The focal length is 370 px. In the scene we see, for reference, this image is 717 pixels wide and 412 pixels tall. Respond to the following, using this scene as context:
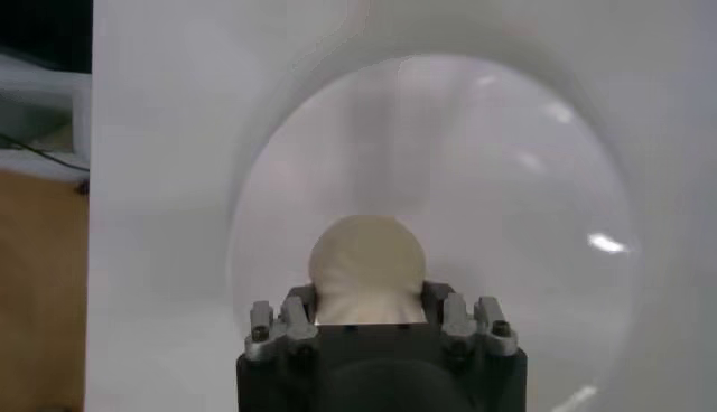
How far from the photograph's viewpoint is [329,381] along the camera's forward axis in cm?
13.1

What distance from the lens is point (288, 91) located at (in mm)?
295

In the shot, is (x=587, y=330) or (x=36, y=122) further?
(x=36, y=122)

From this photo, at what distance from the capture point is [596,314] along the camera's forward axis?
0.300 m

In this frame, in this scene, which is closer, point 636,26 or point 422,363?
point 422,363

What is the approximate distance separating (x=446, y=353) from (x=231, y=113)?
0.786 feet

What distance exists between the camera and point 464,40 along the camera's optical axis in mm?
306

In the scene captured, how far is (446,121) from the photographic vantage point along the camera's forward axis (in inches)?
11.51

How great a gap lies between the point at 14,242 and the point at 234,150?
42.25 inches

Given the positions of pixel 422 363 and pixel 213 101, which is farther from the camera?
pixel 213 101

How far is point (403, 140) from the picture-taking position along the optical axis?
29.3 cm

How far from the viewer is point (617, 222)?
293mm

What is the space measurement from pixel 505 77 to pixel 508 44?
4.8 centimetres

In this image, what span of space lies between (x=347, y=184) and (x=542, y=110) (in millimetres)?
163

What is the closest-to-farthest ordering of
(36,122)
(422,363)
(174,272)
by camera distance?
(422,363)
(174,272)
(36,122)

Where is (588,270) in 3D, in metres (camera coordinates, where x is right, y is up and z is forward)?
(0.187, -0.047, 0.300)

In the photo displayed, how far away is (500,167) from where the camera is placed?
0.988 feet

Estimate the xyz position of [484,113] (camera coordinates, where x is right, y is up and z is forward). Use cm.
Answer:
(9.8, 7.9, 29.2)

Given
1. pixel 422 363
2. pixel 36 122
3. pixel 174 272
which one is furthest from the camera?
pixel 36 122

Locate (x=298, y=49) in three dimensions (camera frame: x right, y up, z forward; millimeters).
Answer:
(-50, 131, 296)

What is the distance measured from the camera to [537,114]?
28.9cm

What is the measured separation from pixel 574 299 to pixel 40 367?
128.0 centimetres

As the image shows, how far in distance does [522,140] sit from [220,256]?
0.847 ft
